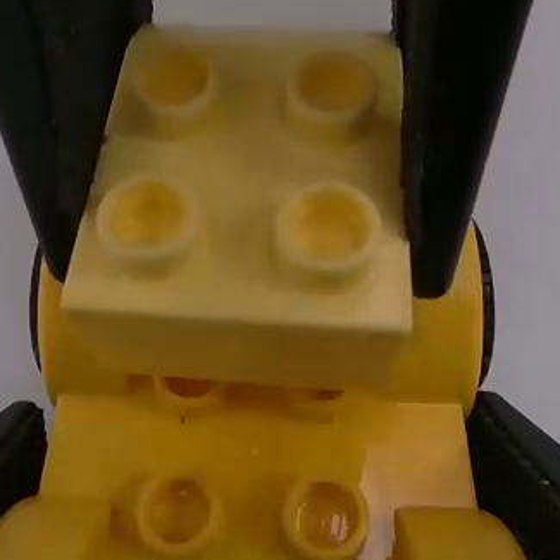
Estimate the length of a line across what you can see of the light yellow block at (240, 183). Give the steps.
Physical size ≈ 3.9 cm
Endpoints: (234, 380), (245, 32)
Apparent size = √((245 - 234)² + (380 - 32)²) = 348 px
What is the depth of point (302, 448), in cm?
7.6
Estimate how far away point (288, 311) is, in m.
0.064
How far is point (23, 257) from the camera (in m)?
0.120
